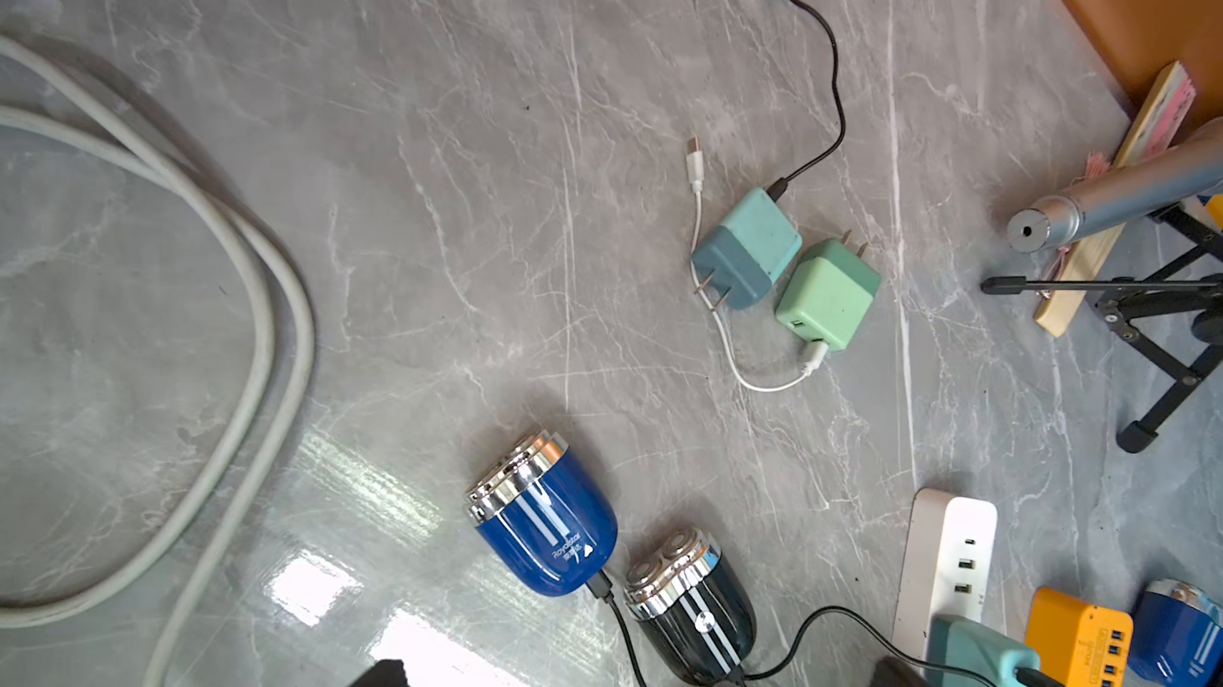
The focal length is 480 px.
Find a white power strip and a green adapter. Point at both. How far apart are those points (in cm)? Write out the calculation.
White power strip: pixel (950, 543), depth ≈ 28.8 cm
Green adapter: pixel (831, 291), depth ≈ 26.4 cm
Offset across the image ≈ 15.9 cm
Depth offset = 28.8 - 26.4 = 2.4 cm
Straight-line distance = √(offset across the image² + depth offset²) = √(15.9² + 2.4²) = 16.1 cm
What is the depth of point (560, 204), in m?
0.252
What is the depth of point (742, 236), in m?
0.248
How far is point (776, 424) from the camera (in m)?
0.286
